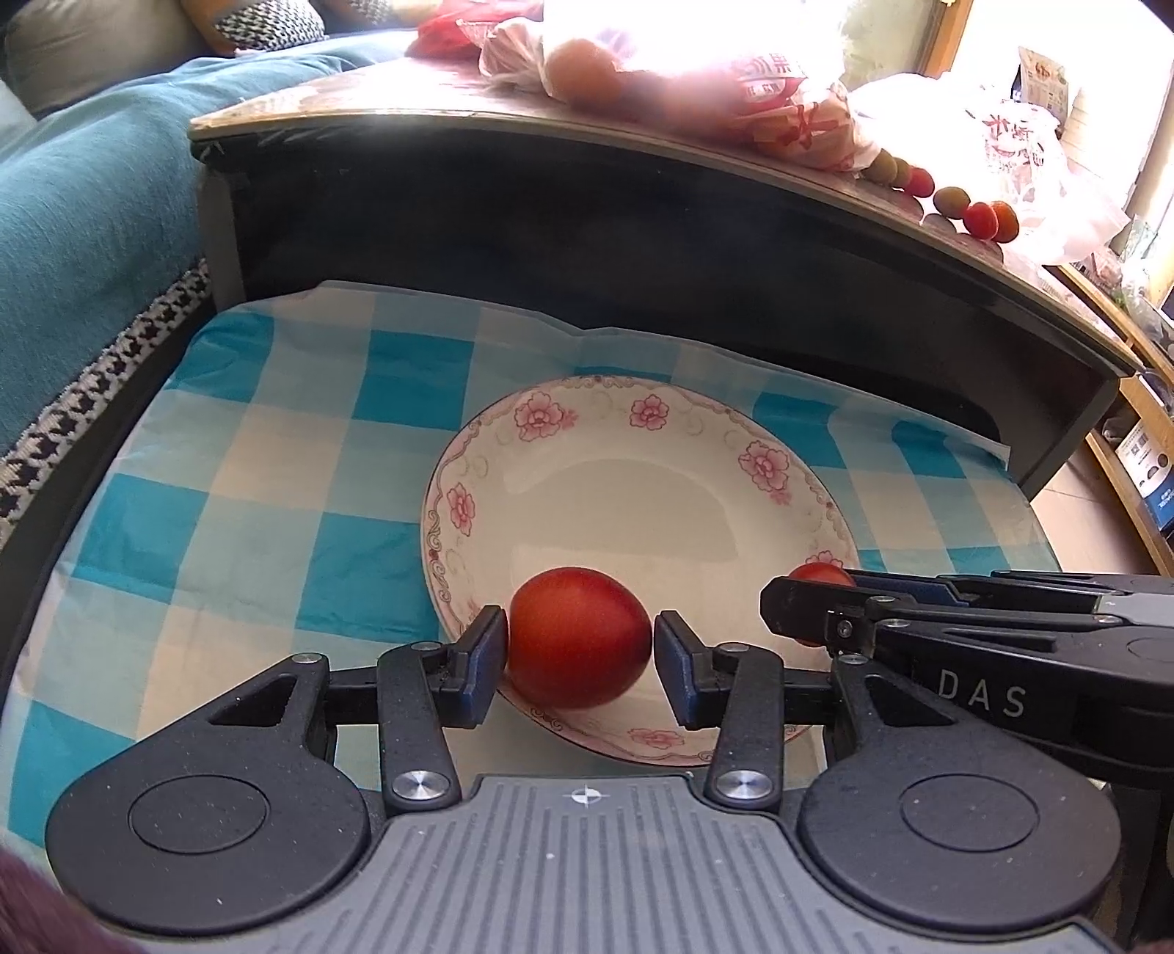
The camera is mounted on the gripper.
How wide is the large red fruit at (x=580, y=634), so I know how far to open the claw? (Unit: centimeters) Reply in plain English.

The large red fruit at (x=580, y=634) is approximately 3.7 centimeters in width.

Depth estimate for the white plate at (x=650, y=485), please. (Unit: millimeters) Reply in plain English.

Seen from the camera, the white plate at (x=650, y=485) lies at a depth of 259 millimeters.

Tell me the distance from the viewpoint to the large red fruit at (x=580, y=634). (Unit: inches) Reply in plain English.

In camera coordinates, the large red fruit at (x=580, y=634) has a depth of 5.2 inches.

